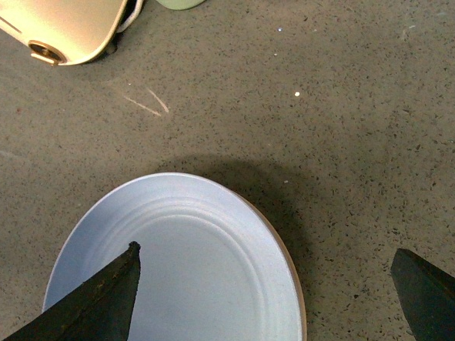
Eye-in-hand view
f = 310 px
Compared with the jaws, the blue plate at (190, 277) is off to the left.
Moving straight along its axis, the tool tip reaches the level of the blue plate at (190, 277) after 100mm.
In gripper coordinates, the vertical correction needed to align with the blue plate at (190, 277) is 114mm down.
